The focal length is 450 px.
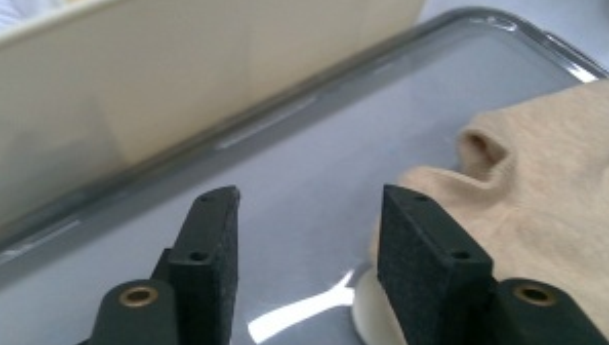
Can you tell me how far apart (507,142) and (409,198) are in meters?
0.089

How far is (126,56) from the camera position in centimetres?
13.2

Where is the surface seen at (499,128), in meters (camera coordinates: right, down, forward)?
(0.071, -0.016, 0.172)

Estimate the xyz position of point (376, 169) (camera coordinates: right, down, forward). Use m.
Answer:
(0.028, -0.001, 0.183)

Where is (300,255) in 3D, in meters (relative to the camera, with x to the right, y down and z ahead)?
(-0.002, 0.030, 0.160)

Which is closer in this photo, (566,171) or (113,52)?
(113,52)

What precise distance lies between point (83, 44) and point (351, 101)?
0.117m

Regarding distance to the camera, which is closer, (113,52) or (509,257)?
(113,52)

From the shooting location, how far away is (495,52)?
0.226m

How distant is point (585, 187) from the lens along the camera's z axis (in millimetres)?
167

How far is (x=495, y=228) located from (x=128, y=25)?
0.133m

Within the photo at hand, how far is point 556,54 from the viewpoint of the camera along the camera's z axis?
0.227 meters

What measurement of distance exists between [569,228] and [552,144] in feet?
0.112

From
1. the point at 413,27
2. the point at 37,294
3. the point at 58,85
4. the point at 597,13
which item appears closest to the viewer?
the point at 58,85

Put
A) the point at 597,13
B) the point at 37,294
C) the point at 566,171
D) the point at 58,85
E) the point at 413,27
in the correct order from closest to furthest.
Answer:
the point at 58,85, the point at 37,294, the point at 566,171, the point at 413,27, the point at 597,13

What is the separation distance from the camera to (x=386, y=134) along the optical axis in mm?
194

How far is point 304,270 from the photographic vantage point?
0.157 m

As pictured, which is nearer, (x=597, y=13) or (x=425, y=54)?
(x=425, y=54)

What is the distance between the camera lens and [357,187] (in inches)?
7.00

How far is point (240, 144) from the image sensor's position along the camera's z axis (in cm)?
18.6

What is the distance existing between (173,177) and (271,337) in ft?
0.242

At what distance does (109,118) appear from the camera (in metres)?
0.146

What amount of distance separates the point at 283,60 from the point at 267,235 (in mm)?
71
